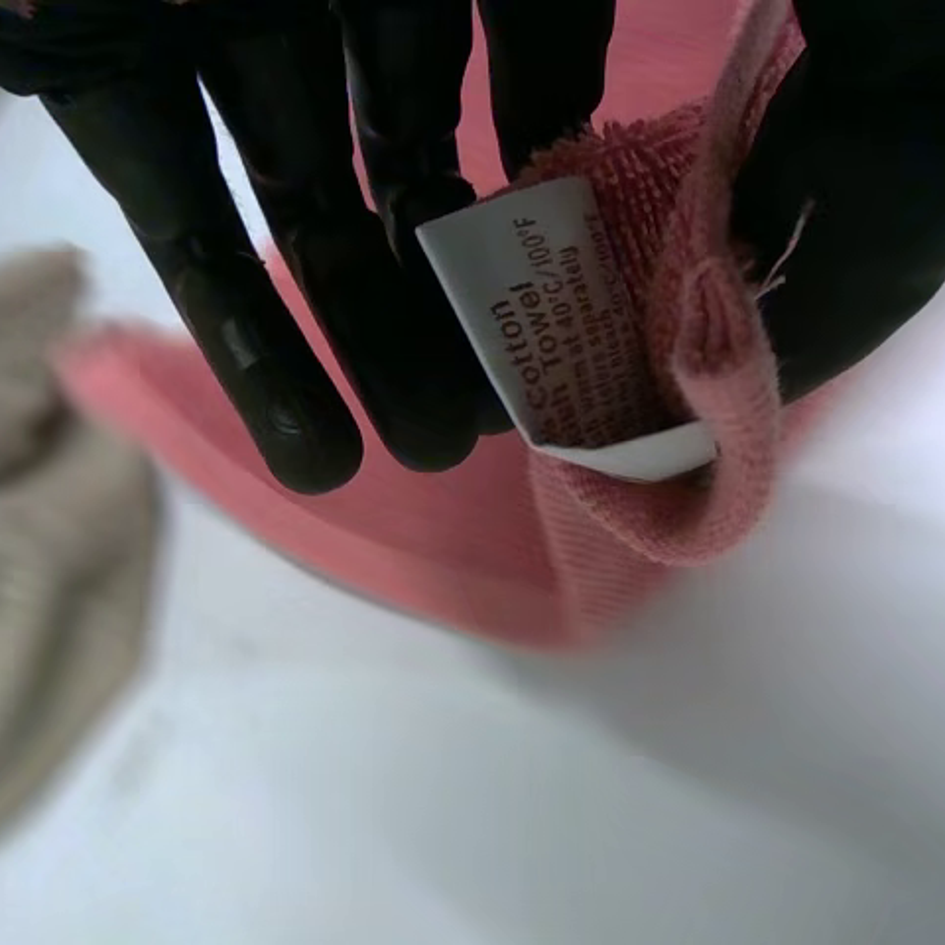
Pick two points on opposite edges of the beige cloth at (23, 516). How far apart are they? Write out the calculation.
Actual size ≈ 19.1 cm
Edges: (23, 252), (23, 806)
Size in the image = 806 - 252 = 554 px
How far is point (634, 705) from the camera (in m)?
0.190
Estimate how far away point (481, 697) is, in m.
0.205
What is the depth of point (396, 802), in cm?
20.2
